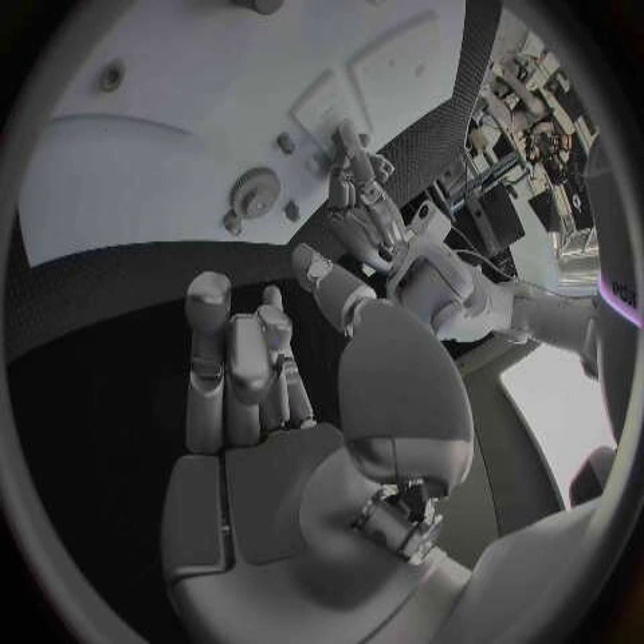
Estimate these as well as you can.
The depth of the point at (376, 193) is 168 millimetres.
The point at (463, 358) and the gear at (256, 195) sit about 2994 millimetres from each other.
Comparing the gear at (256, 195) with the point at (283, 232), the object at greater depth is the point at (283, 232).
